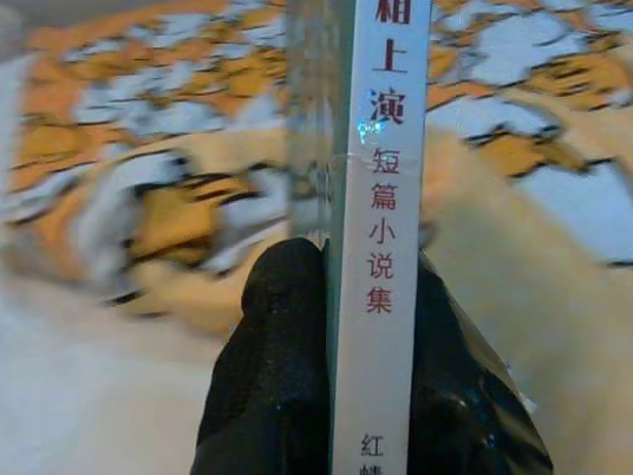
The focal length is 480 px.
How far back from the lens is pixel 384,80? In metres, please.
0.061 metres
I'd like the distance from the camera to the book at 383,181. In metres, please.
0.061 metres
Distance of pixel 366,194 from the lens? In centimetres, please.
6.0 centimetres
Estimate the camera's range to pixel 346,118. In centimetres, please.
6.2 centimetres
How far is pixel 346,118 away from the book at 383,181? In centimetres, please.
0.9 centimetres
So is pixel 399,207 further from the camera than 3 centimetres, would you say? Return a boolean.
True
